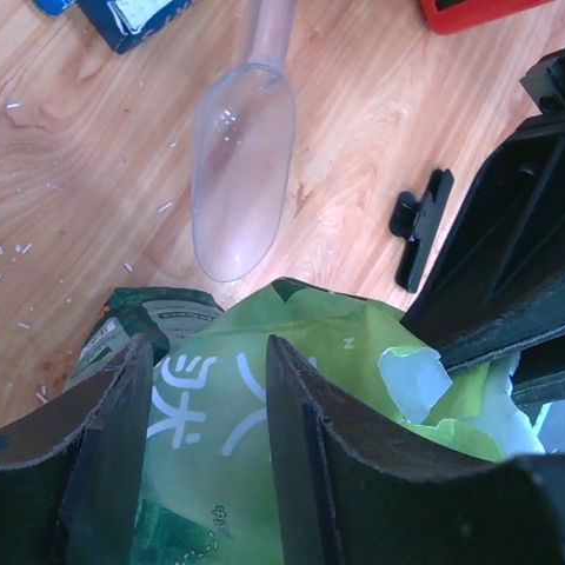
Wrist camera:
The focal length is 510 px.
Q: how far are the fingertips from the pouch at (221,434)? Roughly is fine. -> 1 in
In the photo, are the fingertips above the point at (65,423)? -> yes
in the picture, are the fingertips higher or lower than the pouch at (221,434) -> higher
